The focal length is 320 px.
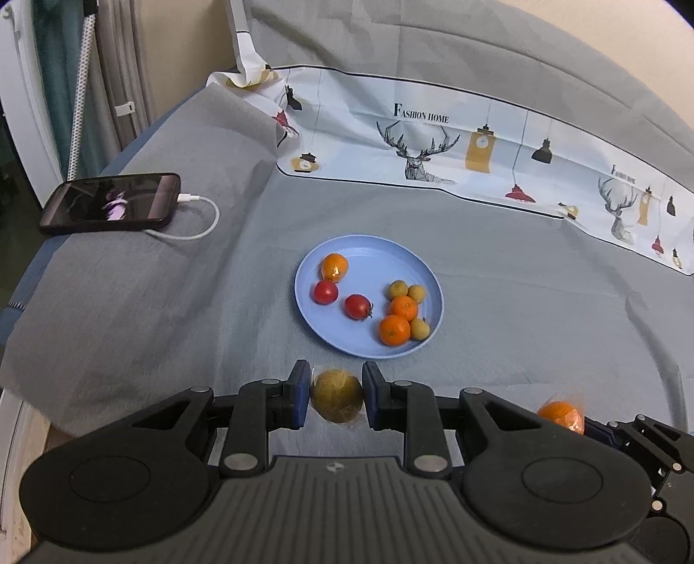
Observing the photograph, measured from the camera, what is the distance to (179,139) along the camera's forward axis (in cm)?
33.4

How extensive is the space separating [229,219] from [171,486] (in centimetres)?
36.4

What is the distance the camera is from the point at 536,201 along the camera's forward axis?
61.5 cm

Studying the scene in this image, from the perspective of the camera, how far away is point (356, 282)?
43.5 centimetres

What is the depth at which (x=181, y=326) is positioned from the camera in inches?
11.40

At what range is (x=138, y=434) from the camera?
62mm

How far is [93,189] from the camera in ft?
0.834

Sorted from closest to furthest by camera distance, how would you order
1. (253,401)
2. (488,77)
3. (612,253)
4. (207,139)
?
(253,401) < (207,139) < (488,77) < (612,253)

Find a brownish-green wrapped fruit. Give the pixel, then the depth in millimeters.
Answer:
[337,396], 123 millimeters

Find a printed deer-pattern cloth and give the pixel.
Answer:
(456, 143)

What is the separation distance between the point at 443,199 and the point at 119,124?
79.4cm

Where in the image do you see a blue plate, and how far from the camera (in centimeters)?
[373,256], 46.3 centimeters

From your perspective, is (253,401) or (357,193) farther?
(357,193)

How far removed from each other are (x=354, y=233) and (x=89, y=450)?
471 mm

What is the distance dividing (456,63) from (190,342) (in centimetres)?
68.0

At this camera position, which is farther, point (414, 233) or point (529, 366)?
point (414, 233)

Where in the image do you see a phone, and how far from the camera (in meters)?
[111, 203], 0.250 meters

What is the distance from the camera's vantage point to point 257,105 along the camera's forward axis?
1.552 feet

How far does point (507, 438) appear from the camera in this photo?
64 millimetres

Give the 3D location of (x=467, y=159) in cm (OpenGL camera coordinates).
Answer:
(29.6, 29.7, -65.3)

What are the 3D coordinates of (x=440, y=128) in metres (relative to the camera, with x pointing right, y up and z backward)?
(0.219, 0.347, -0.607)

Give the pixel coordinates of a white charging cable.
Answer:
(188, 197)
